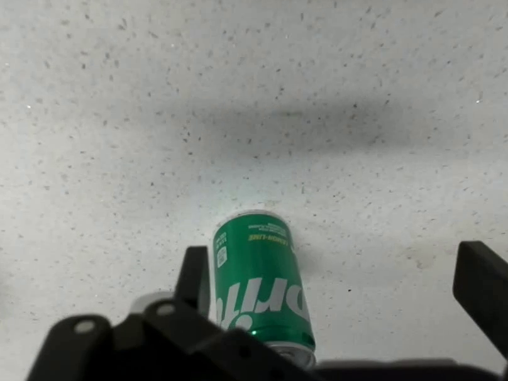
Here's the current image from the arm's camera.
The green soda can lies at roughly 26 cm from the camera.
